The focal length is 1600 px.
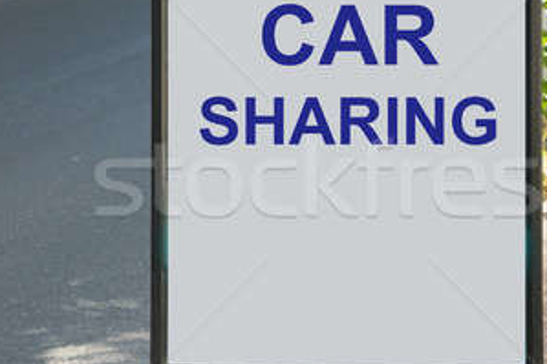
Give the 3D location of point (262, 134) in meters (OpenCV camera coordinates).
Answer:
(-0.03, -0.13, 4.33)

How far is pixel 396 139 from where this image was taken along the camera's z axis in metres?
4.31

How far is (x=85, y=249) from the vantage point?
7482 millimetres

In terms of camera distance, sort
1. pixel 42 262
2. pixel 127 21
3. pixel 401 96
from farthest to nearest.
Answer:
pixel 127 21, pixel 42 262, pixel 401 96

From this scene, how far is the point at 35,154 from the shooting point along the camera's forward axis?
9898 millimetres

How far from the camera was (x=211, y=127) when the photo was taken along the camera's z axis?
14.2ft

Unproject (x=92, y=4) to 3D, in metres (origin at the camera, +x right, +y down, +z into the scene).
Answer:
(-2.28, -2.24, 20.36)

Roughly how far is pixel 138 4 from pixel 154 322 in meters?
16.2

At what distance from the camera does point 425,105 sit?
168 inches

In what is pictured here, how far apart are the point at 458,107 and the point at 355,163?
0.31 m

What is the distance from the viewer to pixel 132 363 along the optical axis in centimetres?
578

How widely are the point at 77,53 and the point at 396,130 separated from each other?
11.1 metres

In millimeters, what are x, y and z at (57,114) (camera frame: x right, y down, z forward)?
(-1533, -481, 11481)

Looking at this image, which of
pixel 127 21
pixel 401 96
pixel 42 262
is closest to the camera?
pixel 401 96

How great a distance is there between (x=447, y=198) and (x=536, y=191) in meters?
0.24

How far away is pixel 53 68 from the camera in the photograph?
14087 mm

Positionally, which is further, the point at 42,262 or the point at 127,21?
the point at 127,21

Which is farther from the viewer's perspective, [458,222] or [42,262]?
[42,262]

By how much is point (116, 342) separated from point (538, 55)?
2394 millimetres

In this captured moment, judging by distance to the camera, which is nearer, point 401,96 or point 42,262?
point 401,96

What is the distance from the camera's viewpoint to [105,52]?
15.2m

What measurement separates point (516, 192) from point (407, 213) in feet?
0.99

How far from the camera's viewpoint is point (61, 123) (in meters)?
11.1
